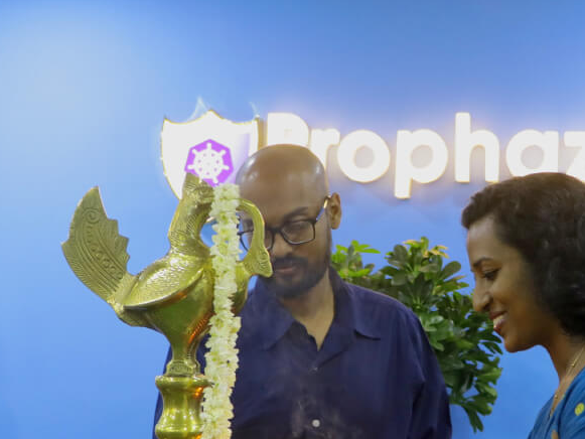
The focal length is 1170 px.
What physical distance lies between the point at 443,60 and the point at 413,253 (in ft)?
3.03

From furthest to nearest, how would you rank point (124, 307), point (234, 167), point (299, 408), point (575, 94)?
point (575, 94), point (234, 167), point (299, 408), point (124, 307)

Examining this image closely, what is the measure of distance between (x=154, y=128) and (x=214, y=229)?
3656mm

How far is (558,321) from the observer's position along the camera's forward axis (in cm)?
179

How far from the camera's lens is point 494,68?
451 cm

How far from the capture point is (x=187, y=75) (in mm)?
4750

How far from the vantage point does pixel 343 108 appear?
182 inches

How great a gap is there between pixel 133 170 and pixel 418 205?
115 cm

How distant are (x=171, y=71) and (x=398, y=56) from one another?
906mm

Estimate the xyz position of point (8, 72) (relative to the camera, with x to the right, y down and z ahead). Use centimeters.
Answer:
(-114, -59, 491)

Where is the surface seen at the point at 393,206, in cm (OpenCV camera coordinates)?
(39, -5, 454)

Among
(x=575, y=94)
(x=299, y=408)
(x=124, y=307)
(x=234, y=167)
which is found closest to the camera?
(x=124, y=307)

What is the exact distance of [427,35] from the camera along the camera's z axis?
4587 mm

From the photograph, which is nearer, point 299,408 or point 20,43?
point 299,408

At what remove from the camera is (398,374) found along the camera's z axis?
2414mm

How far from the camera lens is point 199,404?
1197 millimetres

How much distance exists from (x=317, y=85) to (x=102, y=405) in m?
1.51

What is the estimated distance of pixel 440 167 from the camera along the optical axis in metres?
4.47

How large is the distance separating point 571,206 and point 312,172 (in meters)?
0.59

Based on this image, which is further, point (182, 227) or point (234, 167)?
point (234, 167)

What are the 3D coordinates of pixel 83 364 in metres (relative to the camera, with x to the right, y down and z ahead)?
(-0.82, 0.57, 4.71)

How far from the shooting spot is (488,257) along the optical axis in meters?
1.84

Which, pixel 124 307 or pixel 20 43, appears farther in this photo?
pixel 20 43
